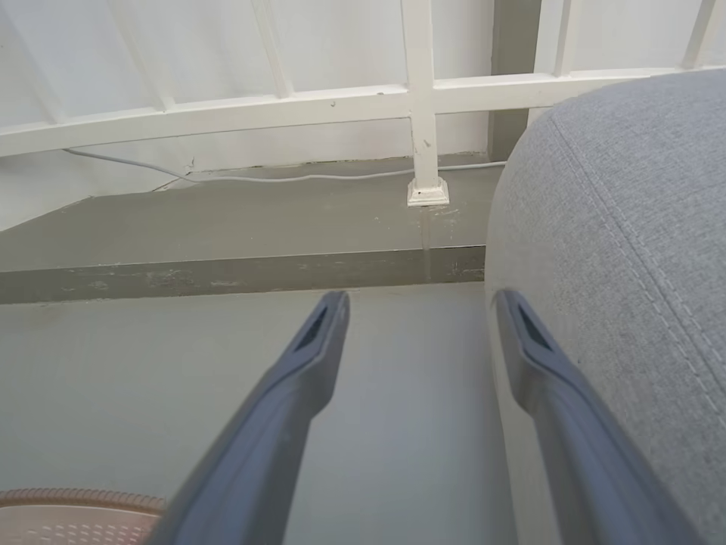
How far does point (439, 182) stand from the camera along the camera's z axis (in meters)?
0.618

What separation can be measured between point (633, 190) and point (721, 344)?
0.087 meters

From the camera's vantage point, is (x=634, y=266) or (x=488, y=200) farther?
(x=488, y=200)

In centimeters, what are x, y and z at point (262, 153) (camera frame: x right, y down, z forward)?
(-22.7, -27.2, 87.3)

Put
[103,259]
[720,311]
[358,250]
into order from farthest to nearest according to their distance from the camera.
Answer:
[103,259] → [358,250] → [720,311]

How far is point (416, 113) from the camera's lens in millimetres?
537

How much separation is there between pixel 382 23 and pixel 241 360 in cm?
63.3

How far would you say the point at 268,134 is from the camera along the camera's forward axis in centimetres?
84.3

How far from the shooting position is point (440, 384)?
451 millimetres

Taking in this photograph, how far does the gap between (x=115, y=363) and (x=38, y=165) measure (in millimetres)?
484

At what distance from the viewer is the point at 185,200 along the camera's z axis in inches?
30.30

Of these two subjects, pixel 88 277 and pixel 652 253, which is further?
pixel 88 277

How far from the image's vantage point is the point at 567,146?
0.216 meters

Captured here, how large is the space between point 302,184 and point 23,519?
0.594 m

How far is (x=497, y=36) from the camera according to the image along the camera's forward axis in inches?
24.19

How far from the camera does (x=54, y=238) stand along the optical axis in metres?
0.734

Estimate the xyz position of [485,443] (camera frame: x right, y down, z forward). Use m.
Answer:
(0.134, 0.188, 0.390)

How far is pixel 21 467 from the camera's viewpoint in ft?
1.576

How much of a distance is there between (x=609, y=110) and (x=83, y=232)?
0.852 m

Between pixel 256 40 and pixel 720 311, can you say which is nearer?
pixel 720 311

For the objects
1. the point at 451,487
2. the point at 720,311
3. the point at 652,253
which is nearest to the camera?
the point at 720,311

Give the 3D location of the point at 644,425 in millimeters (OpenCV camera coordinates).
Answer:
(93, 51, 110)

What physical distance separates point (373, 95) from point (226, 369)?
436 mm
